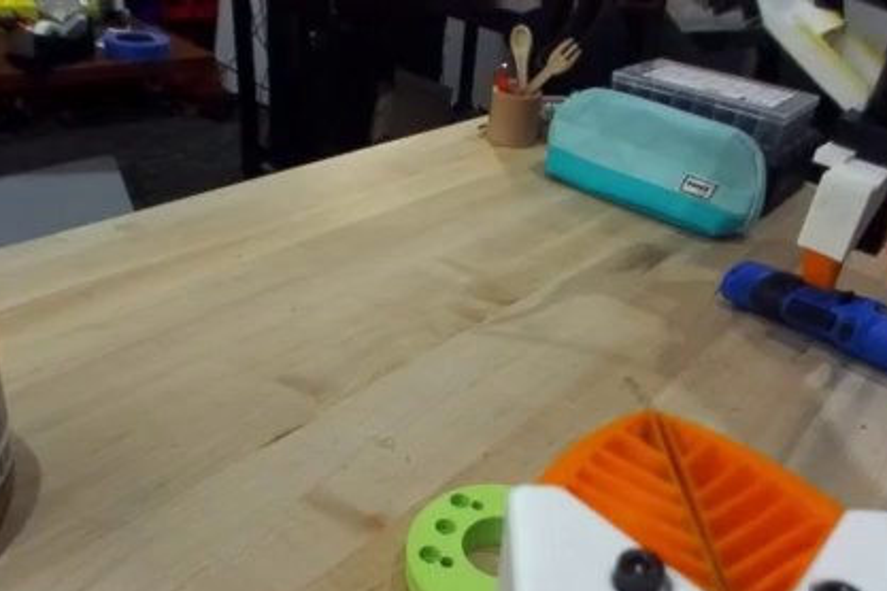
Can you estimate how wide the teal pencil case actually is?
1) 1.8 in
2) 3.7 in
2)
Can u tell how long the teal pencil case is
1) 4.7 in
2) 8.5 in
2)
